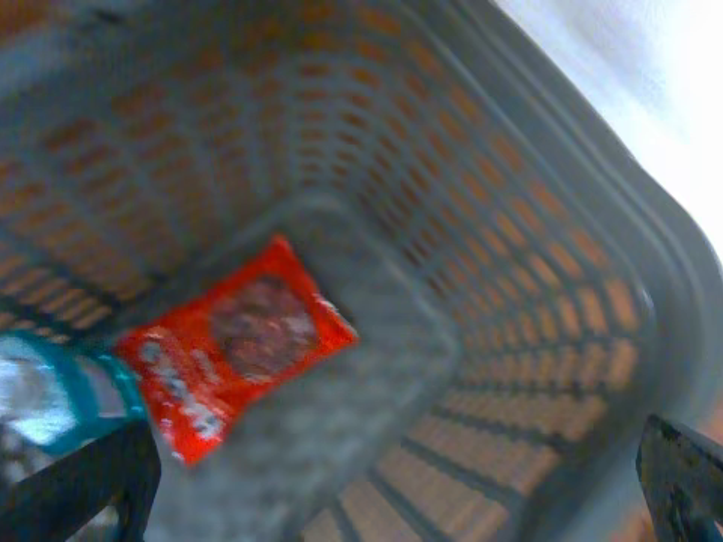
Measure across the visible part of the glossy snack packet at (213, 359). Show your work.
True size ≈ 16.2 cm
Endpoints: (149, 407), (313, 285)
Apparent size = √((313 − 149)² + (407 − 285)²) = 204 px
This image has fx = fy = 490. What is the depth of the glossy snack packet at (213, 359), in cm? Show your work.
Depth = focal length × true size ÷ apparent size = 490 × 16.2 ÷ 204 = 38.9 cm
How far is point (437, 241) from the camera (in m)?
0.40
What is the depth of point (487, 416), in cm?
33.2
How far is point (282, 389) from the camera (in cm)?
41.9
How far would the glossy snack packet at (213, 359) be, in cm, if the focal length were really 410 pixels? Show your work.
Depth = focal length × true size ÷ apparent size = 410 × 16.2 ÷ 204 = 32.6 cm
